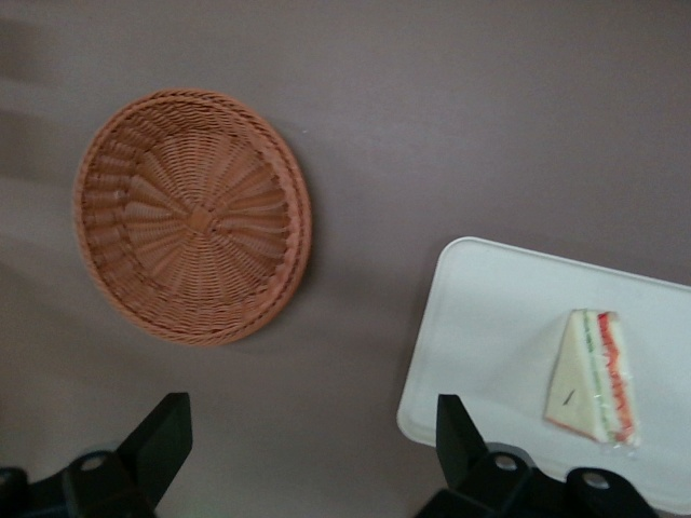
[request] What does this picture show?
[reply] A round woven basket and a white tray holding a wedge-shaped sandwich sit on a grey surface, with black gripper parts at the bottom edge.
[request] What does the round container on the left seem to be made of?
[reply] Woven wicker
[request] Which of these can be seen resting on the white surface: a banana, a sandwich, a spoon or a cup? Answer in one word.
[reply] Sandwich
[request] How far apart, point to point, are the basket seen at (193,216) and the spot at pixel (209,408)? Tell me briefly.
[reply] About 26.2 cm, straight-line.
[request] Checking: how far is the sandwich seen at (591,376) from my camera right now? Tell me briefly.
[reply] Close to 45.6 cm.
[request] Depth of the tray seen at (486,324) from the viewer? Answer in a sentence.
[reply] It's about 49.8 cm away.
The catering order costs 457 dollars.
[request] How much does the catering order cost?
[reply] The catering order costs 457 dollars.
